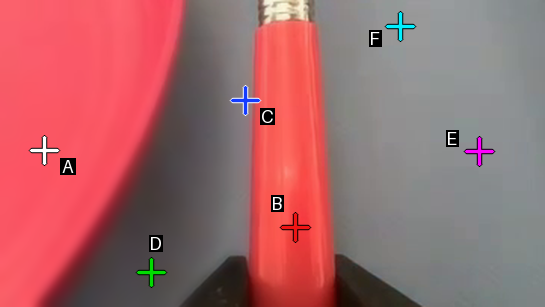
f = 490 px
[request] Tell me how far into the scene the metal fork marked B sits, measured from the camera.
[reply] It's roughly 3.7 in from the lens.
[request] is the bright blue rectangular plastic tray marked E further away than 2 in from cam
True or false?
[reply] True.
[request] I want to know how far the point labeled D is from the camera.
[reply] Roughly 4.1 in from the viewpoint.
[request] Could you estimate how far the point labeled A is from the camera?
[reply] Depth: 4.8 in.
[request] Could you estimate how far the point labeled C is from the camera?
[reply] 5.0 in from the camera.
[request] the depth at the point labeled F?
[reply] 5.2 in.
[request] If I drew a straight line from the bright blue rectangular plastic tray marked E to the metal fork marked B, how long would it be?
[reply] The distance is about 1.9 in.
